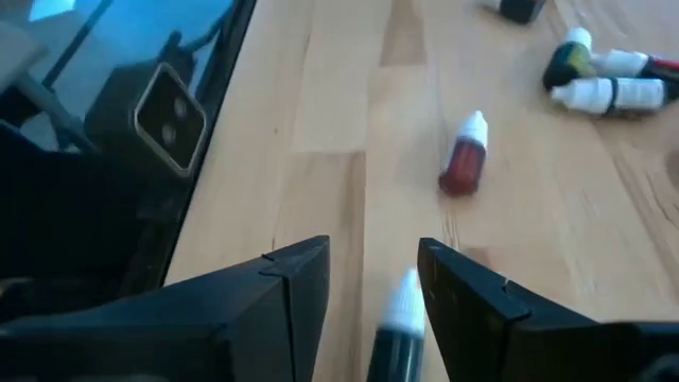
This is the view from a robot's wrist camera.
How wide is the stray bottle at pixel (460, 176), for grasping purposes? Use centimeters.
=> 1.6 cm
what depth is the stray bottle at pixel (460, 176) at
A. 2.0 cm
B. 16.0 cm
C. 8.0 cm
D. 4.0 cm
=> B. 16.0 cm
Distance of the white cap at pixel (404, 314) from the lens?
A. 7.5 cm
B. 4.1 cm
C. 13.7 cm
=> C. 13.7 cm
